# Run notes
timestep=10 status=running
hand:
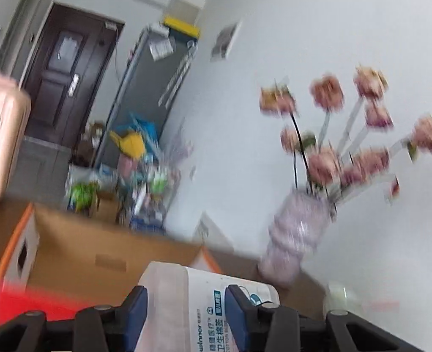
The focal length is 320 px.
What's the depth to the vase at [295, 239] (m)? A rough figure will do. about 0.75 metres
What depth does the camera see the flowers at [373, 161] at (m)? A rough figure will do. about 0.64 metres
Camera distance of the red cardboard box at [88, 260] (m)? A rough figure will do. about 0.50 metres
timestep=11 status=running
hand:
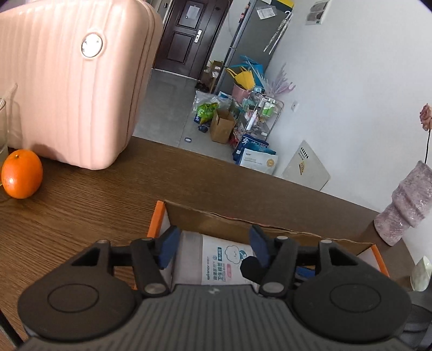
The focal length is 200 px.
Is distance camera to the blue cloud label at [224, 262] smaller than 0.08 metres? no
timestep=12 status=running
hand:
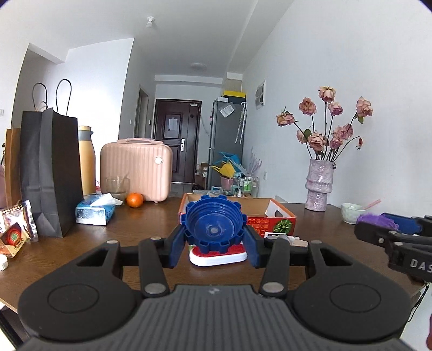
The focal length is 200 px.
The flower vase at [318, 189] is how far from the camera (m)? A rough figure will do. about 0.84 metres
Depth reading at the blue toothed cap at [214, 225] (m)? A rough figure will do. about 0.15 metres
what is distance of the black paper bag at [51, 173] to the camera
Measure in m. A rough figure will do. about 0.36 metres
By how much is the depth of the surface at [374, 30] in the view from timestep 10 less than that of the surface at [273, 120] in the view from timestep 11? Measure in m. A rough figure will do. 0.81 metres
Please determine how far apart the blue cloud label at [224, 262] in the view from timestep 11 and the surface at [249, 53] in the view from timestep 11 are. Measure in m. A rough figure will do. about 2.76 metres
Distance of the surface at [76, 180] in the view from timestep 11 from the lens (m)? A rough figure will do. about 0.23 metres
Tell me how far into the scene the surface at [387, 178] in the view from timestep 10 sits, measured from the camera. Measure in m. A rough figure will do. about 0.81 metres
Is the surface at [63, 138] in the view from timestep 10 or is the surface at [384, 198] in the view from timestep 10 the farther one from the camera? the surface at [63, 138] in the view from timestep 10
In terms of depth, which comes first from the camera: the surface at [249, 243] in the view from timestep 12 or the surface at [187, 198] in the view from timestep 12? the surface at [249, 243] in the view from timestep 12
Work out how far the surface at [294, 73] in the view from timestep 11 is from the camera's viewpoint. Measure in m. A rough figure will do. about 1.63 metres
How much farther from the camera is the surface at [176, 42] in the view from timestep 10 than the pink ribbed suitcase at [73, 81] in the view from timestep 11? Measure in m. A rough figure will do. 2.83 metres
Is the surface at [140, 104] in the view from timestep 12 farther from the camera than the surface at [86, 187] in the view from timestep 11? yes
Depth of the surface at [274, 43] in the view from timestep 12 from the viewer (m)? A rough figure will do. about 1.92 metres
